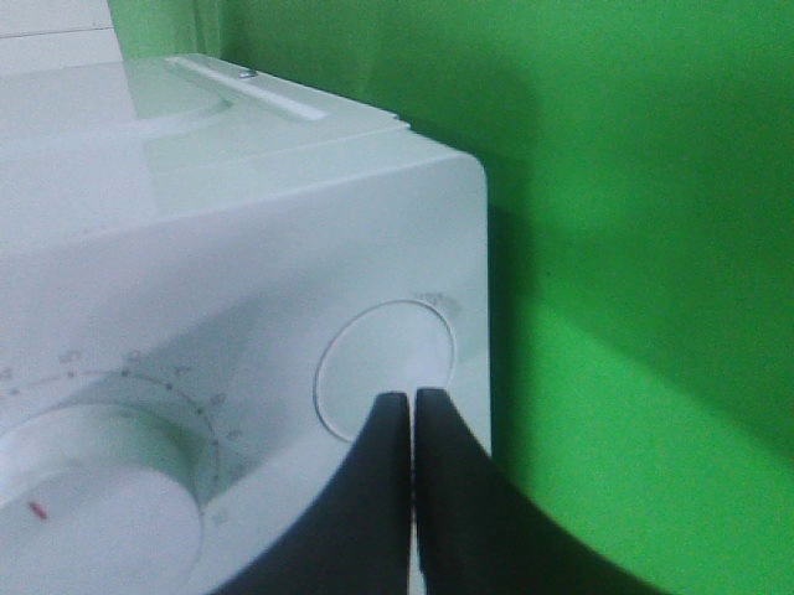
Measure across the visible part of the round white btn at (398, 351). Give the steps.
True span ≈ 3.4 cm
Edge pixels: (314, 399), (446, 325)
Span in the image = √((446 − 314)² + (399 − 325)²) = 151 px
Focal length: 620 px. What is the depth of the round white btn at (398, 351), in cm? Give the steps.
Depth = focal length × true span / span in the image = 620 × 3.4 / 151 = 14.0 cm
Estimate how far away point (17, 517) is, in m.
0.095
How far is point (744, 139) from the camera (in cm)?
9.9
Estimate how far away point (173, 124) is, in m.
0.175
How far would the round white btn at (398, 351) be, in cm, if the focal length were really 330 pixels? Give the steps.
Depth = focal length × true span / span in the image = 330 × 3.4 / 151 = 7.4 cm
